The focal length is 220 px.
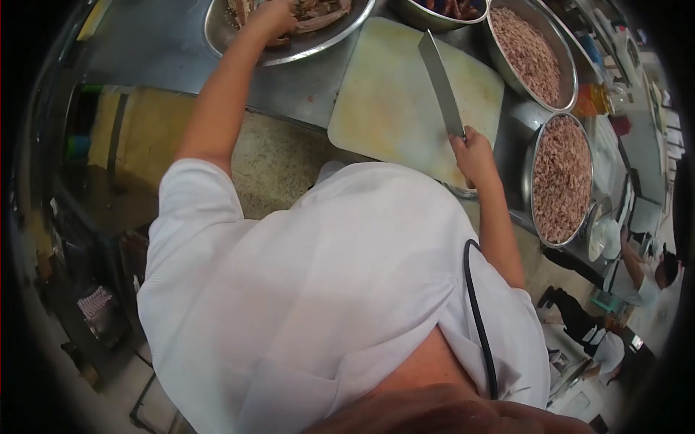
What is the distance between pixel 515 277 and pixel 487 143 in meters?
0.250

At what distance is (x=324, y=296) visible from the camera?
0.145 meters

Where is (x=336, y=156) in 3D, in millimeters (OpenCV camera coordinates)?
(-92, -326, 1347)

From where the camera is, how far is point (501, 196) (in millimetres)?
327

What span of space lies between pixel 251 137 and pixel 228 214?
49.54 inches

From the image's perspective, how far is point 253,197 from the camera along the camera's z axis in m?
1.369

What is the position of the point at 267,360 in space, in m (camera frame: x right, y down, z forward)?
(-0.050, 0.090, 0.104)

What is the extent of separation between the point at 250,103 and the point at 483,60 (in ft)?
1.958

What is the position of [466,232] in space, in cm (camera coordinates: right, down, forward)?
(14.8, 2.9, 25.8)

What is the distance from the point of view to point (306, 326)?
125mm

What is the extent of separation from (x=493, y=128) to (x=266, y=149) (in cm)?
120.6

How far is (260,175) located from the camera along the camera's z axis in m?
1.323

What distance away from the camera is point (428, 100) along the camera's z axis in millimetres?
429

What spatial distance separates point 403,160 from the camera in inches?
17.77

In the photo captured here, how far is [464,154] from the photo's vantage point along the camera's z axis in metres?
0.351

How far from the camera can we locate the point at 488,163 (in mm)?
331
